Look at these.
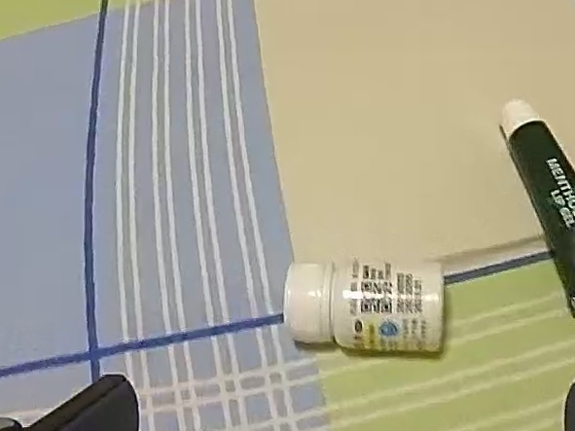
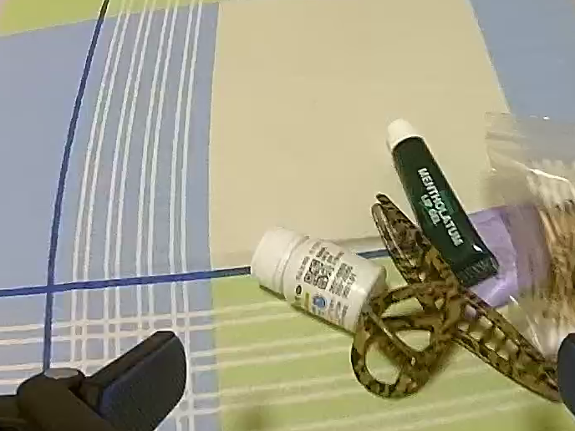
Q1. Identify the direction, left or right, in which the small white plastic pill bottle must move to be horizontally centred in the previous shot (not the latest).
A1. left

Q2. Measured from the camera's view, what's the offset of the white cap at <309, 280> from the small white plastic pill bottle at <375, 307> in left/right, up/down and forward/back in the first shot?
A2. left 1.8 centimetres, up 0.7 centimetres, forward 0.5 centimetres

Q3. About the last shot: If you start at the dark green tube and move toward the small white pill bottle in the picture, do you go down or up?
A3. down

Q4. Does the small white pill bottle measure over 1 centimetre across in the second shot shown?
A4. yes

